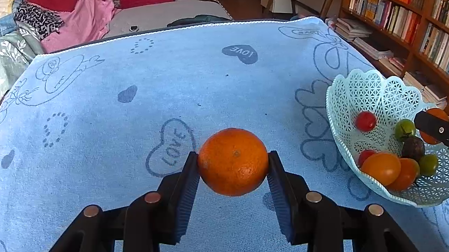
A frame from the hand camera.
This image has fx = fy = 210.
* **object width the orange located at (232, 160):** 3.7 cm.
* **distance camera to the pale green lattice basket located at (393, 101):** 26.3 cm.
